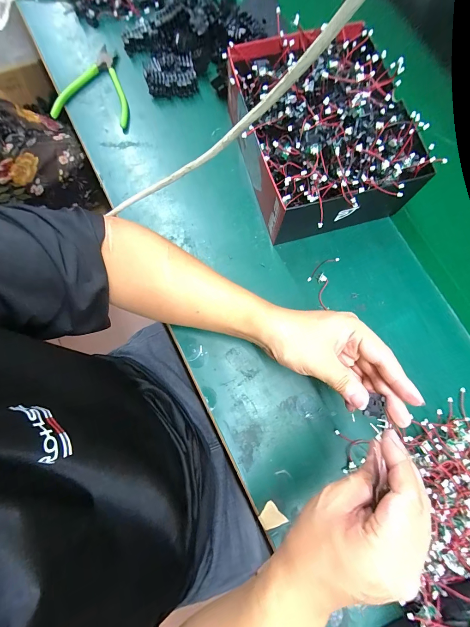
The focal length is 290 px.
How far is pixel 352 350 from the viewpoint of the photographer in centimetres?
28.5

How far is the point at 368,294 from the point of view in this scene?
1.280 ft

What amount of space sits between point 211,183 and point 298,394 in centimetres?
31.9

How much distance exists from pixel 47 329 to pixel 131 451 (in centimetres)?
15.2

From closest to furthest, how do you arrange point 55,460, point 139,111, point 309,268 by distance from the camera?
point 55,460 < point 309,268 < point 139,111

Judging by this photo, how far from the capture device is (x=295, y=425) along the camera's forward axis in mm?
356

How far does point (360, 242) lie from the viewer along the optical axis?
41.0 cm

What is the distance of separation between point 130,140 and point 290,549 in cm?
53.0

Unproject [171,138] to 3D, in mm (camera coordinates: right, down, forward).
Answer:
(-96, -266, 443)

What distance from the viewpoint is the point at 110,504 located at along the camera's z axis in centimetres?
25.8

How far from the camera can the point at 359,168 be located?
0.328 m

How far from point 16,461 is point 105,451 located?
3.25 inches

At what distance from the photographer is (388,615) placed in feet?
1.001

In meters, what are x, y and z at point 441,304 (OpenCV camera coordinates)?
(0.276, -0.012, 0.389)

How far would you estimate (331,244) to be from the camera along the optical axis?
40.7 cm

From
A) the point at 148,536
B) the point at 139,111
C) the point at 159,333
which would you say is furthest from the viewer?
the point at 159,333

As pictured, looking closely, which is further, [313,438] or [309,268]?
[309,268]

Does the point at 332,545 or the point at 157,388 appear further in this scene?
the point at 157,388

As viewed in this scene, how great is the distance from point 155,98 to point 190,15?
4.67 inches

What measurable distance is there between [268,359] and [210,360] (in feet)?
0.245

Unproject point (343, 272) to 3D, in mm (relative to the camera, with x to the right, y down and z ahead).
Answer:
(148, -56, 398)

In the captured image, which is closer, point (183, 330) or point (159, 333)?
point (183, 330)

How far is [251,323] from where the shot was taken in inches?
12.01
